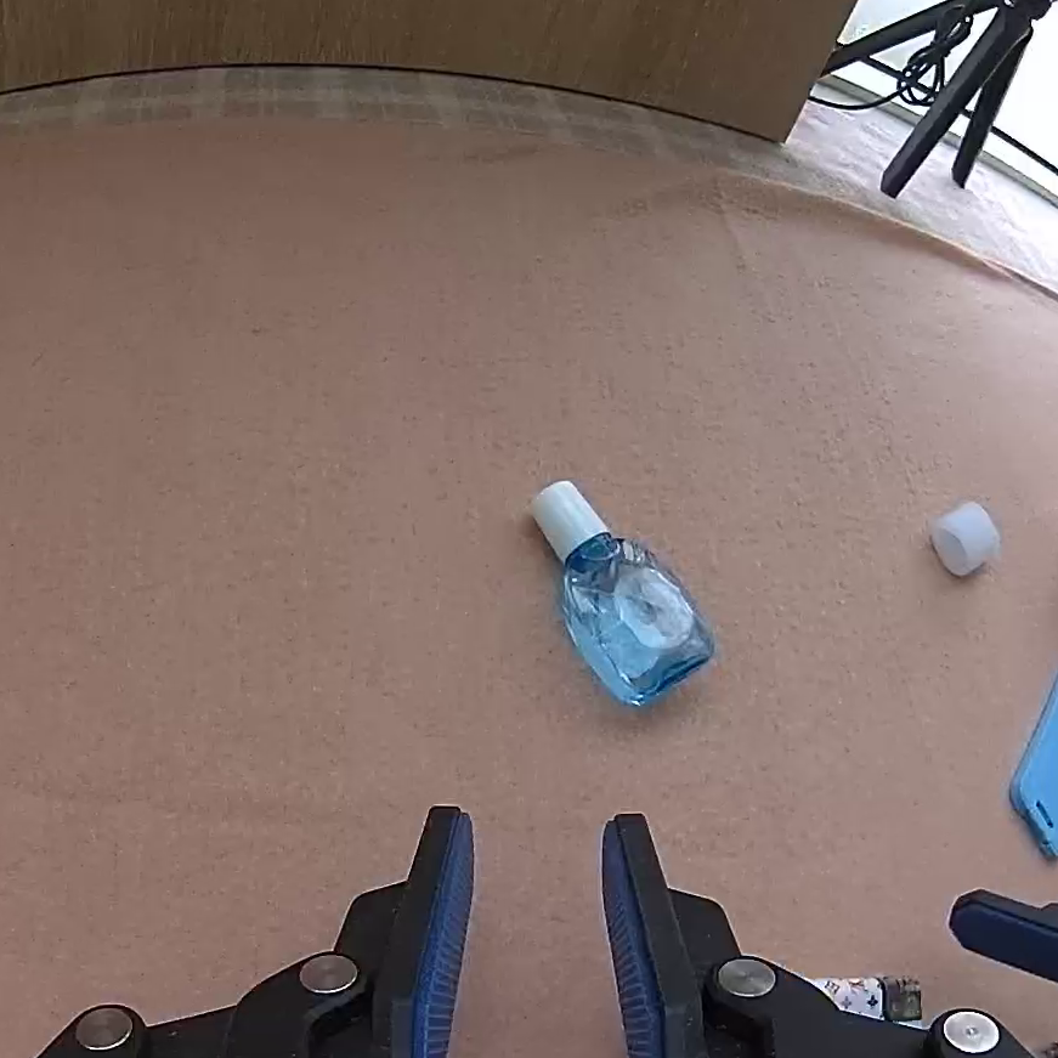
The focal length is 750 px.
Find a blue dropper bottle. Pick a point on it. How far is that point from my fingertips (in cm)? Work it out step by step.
Where the fingertips would meet: at (535, 829), depth ≈ 13.1 cm
Blue dropper bottle: at (631, 620), depth ≈ 16.8 cm
Ahead = object depth − fingertip depth = 16.8 − 13.1 = 3.7 cm
Right of the fingertips ≈ 2.1 cm
Down from the fingertips ≈ -3.8 cm
Straight-line distance = √(ahead² + right² + down²) = √(3.7² + 2.1² + (-3.8)²) = 5.7 cm
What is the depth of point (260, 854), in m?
0.139
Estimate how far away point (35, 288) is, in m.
0.164
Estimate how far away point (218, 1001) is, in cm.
12.6
